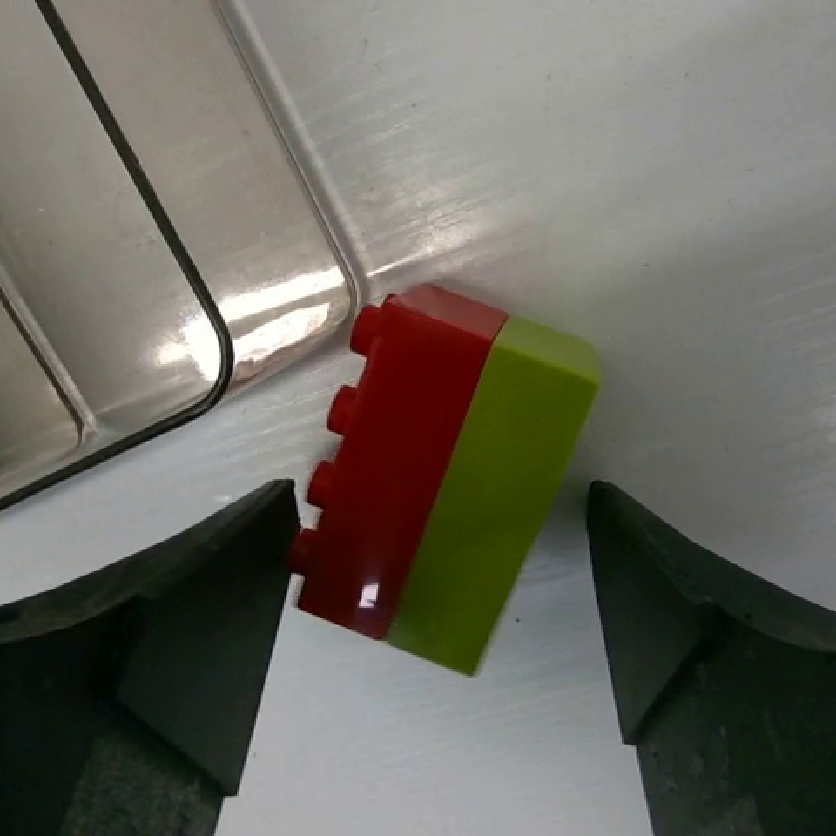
With the gripper fingers opening to 0.03 m, is the yellow-green lego near column 504, row 488 too wide to fit between them?
nope
Tell me the move, in the camera's own directions (left/right, up/down, forward/back), that brings the yellow-green lego near column 504, row 488 to where the red lego near column 391, row 471 is. Measure in metres.
left 0.020 m; up 0.003 m; forward 0.002 m
